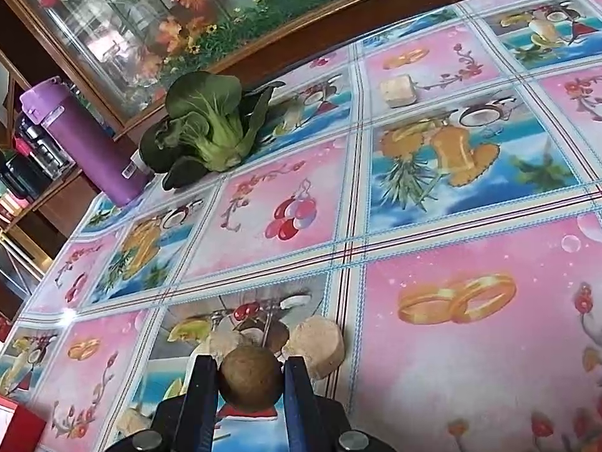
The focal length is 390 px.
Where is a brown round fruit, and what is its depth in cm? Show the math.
Position in the image: (252, 381)
Endpoints: (251, 346), (251, 411)
Apparent size = 411 - 346 = 65 px
Real size ≈ 2.0 cm
Distance from the camera = focal length * real size / apparent size = 390 * 2.0 / 65 = 12.0 cm
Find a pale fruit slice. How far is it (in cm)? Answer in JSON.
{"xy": [317, 339], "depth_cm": 16.1}
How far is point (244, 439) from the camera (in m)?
0.163
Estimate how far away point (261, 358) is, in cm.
11.4
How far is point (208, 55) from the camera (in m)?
1.172
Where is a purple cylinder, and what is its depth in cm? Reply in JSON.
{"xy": [51, 103], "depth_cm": 42.9}
